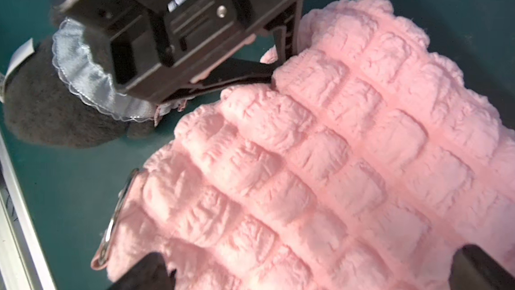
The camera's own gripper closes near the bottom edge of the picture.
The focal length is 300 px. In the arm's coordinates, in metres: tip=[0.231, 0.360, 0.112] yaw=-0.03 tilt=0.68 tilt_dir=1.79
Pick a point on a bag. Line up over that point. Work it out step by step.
Bag: at (338, 195)
Spot straight below the gripper: (320, 245)
Error right in the picture ≈ 0.008 m
Error up in the picture ≈ 0.019 m
Picture right, in the arm's axes = (cos(yaw), sin(yaw)) = (cos(-0.03), sin(-0.03)) = (1.000, -0.030)
Picture up, in the arm's axes = (-sin(yaw), cos(yaw)) = (0.030, 1.000)
Move = error right × picture right + error up × picture up = 0.008 × (1.000, -0.030) + 0.019 × (0.030, 1.000) = (0.009, 0.019) m
Goal = tip + move = (0.231, 0.360) + (0.009, 0.019) = (0.240, 0.379) m
Length of the move = √(0.009² + 0.019²) = 0.021 m
Already lined up (within 0.02 m)? 0.021 ≥ 0.02, so no
